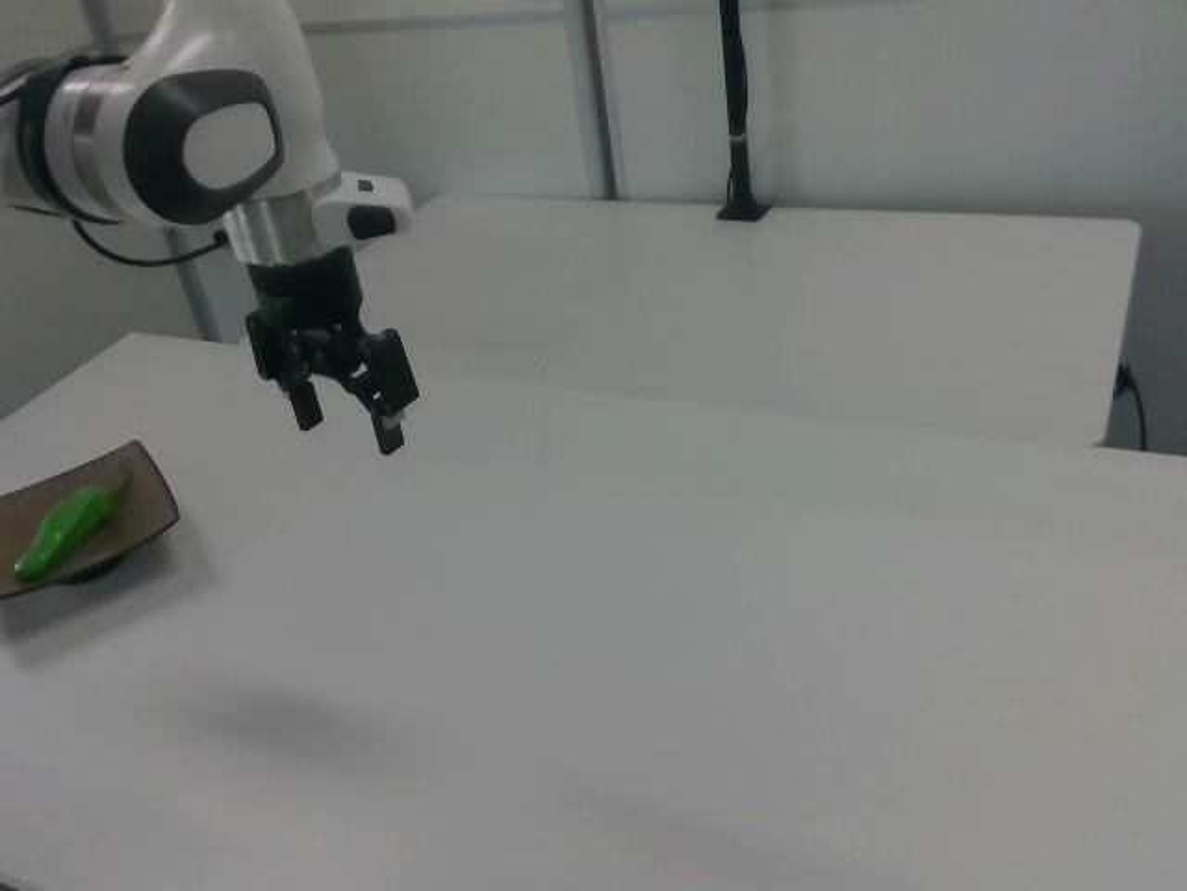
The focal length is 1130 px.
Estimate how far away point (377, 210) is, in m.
0.785
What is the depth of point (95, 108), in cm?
66.0
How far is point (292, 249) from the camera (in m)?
0.776
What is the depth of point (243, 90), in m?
0.690
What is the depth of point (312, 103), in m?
0.752
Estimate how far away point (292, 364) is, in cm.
87.1
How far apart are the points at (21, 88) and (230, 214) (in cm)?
14.3
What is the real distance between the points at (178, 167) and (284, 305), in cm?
15.9
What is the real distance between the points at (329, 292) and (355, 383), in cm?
7.4
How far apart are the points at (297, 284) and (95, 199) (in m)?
0.149
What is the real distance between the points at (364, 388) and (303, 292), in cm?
8.8
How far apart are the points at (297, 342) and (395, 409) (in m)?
0.095
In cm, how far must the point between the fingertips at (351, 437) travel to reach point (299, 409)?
4.9
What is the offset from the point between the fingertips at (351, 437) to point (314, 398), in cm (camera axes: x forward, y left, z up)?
1.7, 3.4, 3.2
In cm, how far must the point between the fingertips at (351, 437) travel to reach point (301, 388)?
5.7
